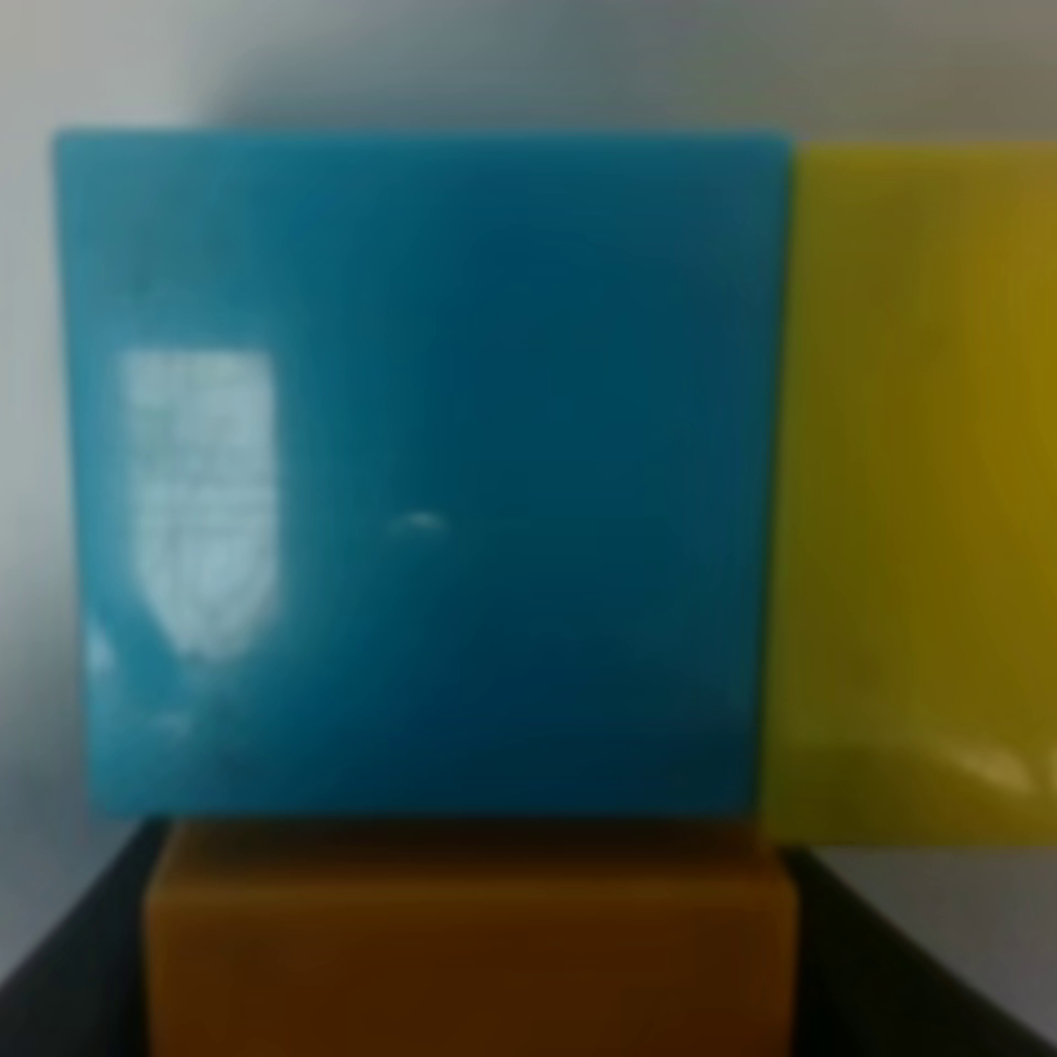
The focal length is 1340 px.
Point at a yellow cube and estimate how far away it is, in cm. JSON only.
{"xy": [939, 485], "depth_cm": 8.1}
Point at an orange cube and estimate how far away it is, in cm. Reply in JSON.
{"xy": [467, 936], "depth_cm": 9.1}
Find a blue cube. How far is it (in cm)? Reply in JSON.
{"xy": [421, 474], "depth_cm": 8.1}
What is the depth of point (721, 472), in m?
0.081
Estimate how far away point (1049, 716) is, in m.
0.083
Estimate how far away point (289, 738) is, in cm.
8.4
